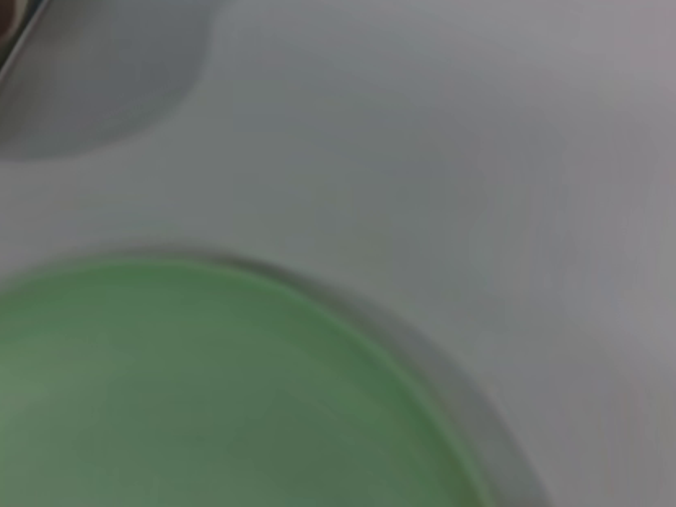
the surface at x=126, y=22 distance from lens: 0.30 m.
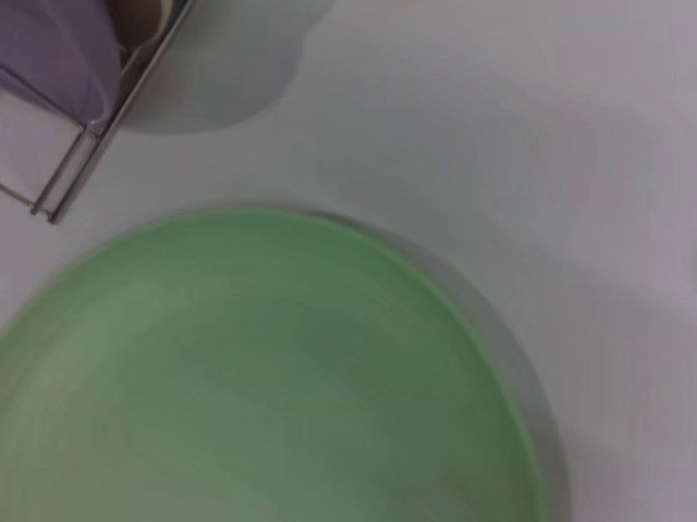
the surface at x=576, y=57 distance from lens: 0.23 m.
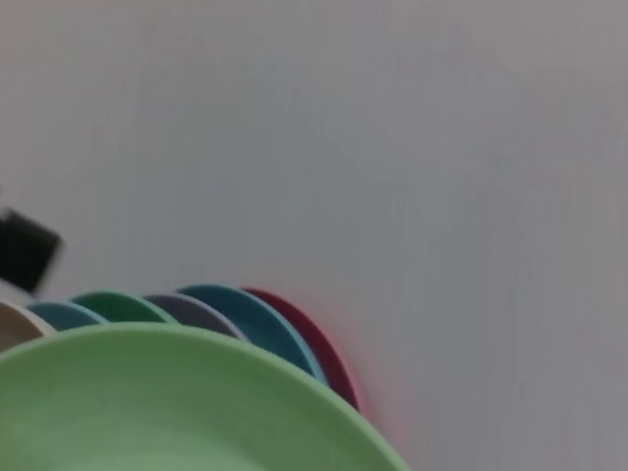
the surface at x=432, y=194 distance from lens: 0.47 m.
